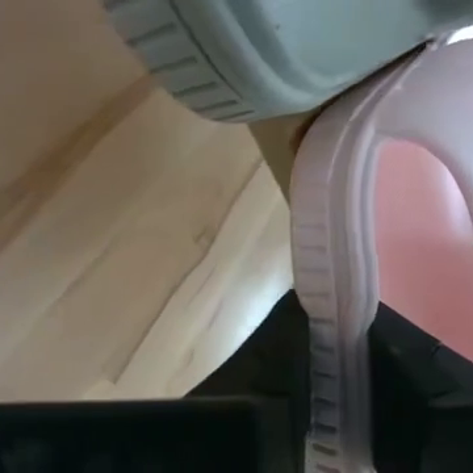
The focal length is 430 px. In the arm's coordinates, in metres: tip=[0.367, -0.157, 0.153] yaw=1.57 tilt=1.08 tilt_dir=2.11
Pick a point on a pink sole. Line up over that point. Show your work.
Pink sole: at (326, 302)
Spot straight below the gripper: (20, 295)
Offset right in the picture: about -0.023 m, ignoring height (the point only appears right of the landing spot because of the viewpoint)
Offset up in the picture: about 0.003 m
Picture right, in the arm's axes = (cos(yaw), sin(yaw)) = (cos(1.57), sin(1.57)) = (0.001, 1.000)
Picture up, in the arm's axes = (-sin(yaw), cos(yaw)) = (-1.000, 0.001)
Move = offset right * picture right + offset up * picture up = -0.023 * (0.001, 1.000) + 0.003 * (-1.000, 0.001) = (-0.003, -0.023) m
New position = tip + move = (0.367, -0.157) + (-0.003, -0.023) = (0.364, -0.180) m
Length of the move = sqrt((-0.003)^2 + (-0.023)^2) = 0.023 m
Lined up to begin with (within 0.02 m)? 0.023 >= 0.02, so no
